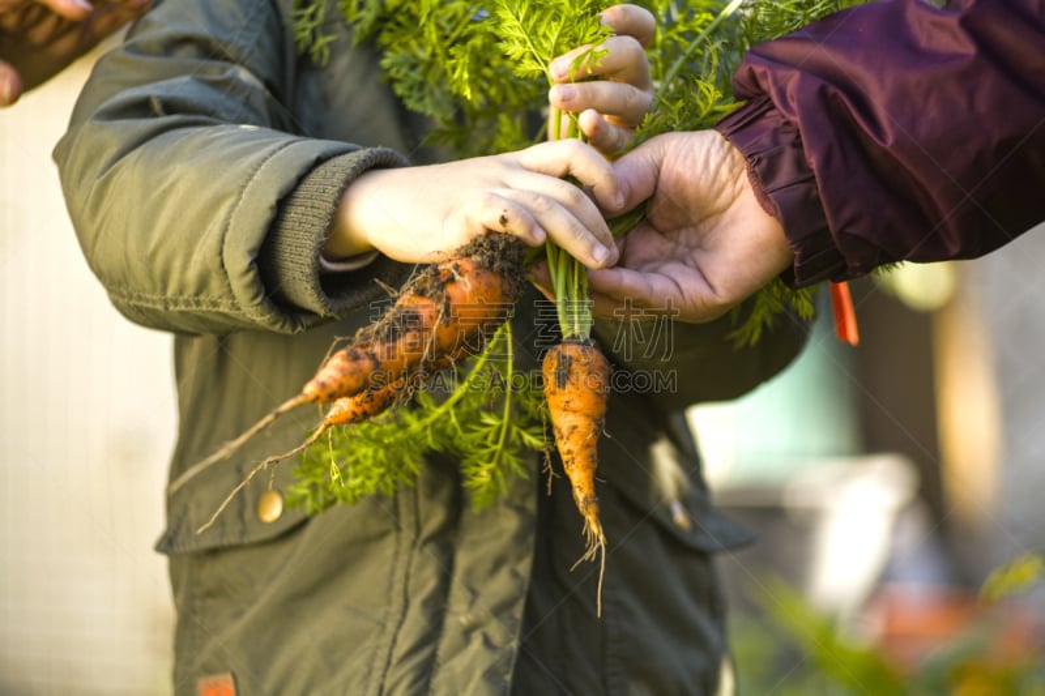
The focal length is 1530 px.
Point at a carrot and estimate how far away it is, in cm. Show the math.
Pixel: (410, 332)
Edge pixels: (170, 491), (523, 251)
Apparent size = √((523 - 170)² + (491 - 251)²) = 427 px
Actual size ≈ 21.0 cm
Depth = focal length · actual size / apparent size = 1530 · 21.0 / 427 = 75.2 cm
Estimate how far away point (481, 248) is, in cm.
72.9
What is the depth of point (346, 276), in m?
0.762
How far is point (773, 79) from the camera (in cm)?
74.3
